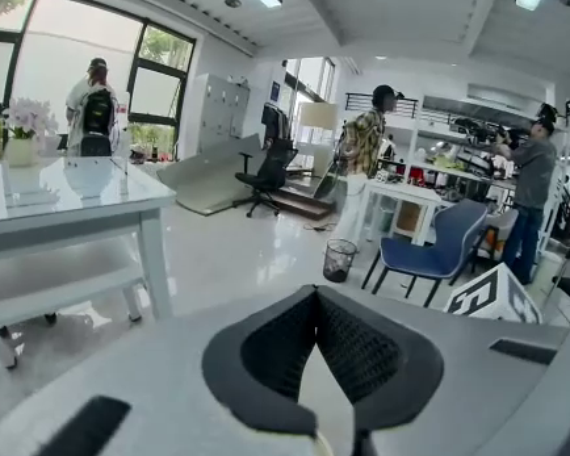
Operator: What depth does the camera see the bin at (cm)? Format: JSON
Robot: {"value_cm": 146}
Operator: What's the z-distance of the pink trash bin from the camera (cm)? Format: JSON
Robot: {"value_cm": null}
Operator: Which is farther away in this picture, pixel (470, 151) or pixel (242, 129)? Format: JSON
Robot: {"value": "pixel (242, 129)"}
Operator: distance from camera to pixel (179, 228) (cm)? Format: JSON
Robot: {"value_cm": 195}
